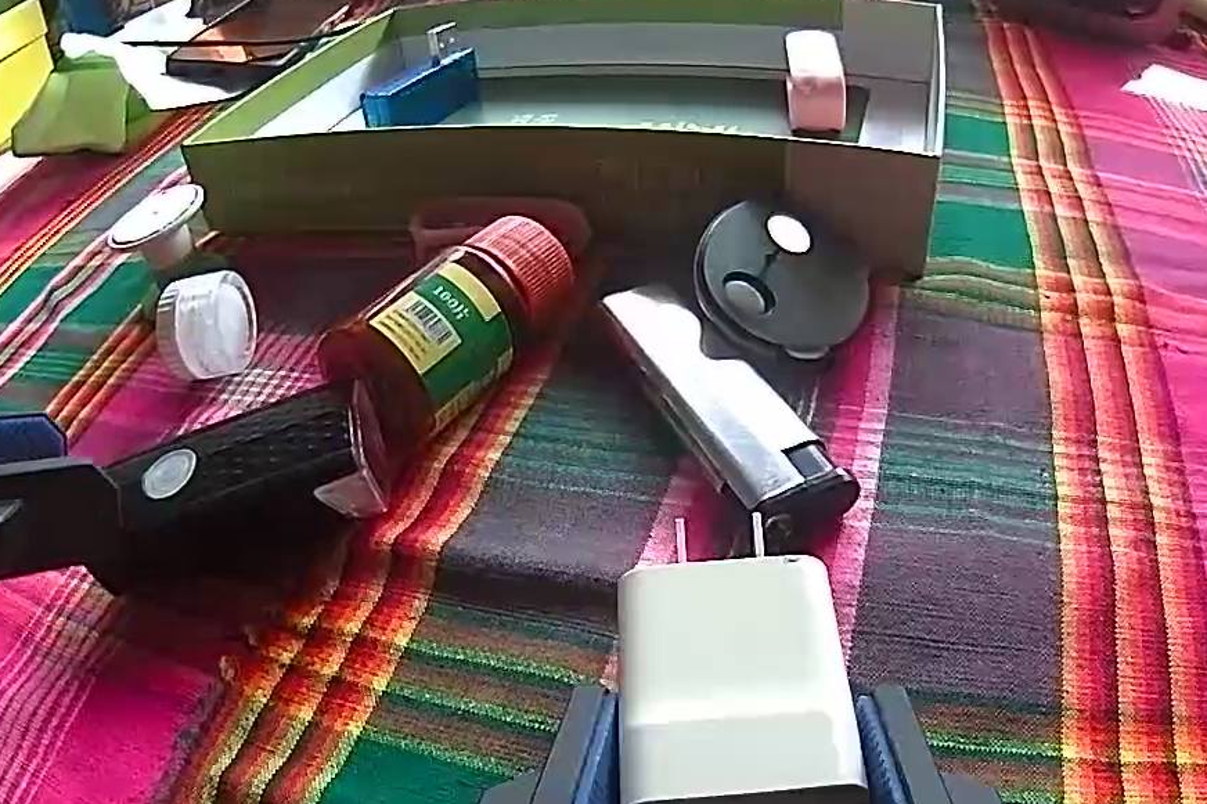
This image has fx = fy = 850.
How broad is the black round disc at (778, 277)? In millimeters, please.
Somewhere near 41 mm.
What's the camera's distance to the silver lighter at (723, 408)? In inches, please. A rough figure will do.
About 7 in.
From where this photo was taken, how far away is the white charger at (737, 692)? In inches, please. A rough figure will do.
Approximately 4 in.
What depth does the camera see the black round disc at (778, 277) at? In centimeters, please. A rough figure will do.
About 19 cm from the camera.
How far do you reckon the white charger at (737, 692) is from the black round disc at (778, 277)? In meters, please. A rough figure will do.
Around 0.11 m, point to point.
